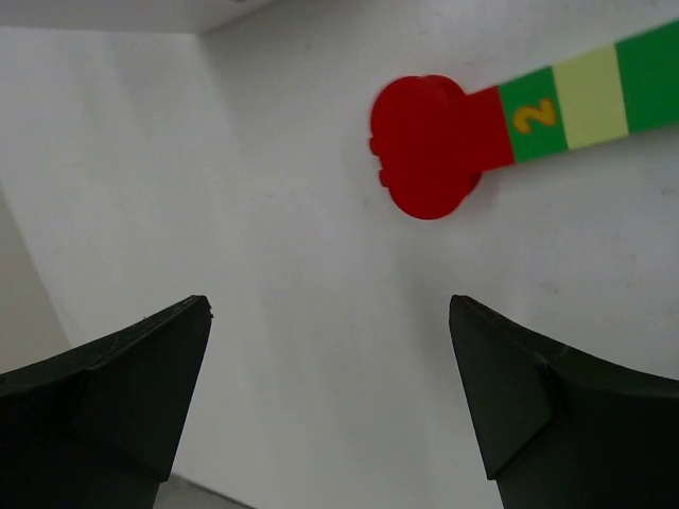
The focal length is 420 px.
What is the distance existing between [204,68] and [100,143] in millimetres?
137

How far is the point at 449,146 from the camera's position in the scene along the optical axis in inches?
6.86

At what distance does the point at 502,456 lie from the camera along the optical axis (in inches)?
4.08

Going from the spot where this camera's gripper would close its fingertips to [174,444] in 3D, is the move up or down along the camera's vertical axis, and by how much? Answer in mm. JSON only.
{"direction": "down", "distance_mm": 39}

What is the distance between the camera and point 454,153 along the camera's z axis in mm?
174

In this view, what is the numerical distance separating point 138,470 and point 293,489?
1.087 feet

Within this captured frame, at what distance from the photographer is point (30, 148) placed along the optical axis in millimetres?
385

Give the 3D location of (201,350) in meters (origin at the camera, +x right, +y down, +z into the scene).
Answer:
(-0.050, 0.032, 0.147)

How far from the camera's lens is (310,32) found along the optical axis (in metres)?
0.22

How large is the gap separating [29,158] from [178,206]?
0.20 m

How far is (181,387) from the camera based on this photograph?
0.13 metres

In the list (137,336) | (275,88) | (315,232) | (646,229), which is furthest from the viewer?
(315,232)

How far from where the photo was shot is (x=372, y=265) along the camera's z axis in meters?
0.25

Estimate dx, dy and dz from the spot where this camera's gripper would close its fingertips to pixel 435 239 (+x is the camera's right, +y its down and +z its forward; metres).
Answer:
(0.056, -0.028, 0.077)

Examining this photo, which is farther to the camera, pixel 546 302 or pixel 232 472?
pixel 232 472

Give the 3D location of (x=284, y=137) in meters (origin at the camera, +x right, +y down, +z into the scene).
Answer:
(-0.035, -0.074, 0.248)

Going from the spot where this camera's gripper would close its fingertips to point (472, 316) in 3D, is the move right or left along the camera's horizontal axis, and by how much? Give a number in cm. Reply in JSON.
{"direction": "right", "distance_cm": 4.5}

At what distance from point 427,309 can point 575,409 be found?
0.17m

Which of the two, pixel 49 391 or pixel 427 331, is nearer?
pixel 49 391

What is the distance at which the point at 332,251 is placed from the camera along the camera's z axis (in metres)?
0.26

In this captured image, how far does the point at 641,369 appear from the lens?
0.20 meters

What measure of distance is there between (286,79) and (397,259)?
0.394 ft

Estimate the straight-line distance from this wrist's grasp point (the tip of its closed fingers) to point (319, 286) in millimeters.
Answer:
130

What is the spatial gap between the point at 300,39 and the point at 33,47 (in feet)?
0.83

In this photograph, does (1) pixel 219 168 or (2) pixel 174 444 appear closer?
(2) pixel 174 444

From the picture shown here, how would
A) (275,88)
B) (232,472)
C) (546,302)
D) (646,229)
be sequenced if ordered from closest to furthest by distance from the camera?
(646,229) → (546,302) → (275,88) → (232,472)

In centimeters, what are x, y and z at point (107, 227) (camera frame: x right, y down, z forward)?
(-21.3, -3.0, 37.3)
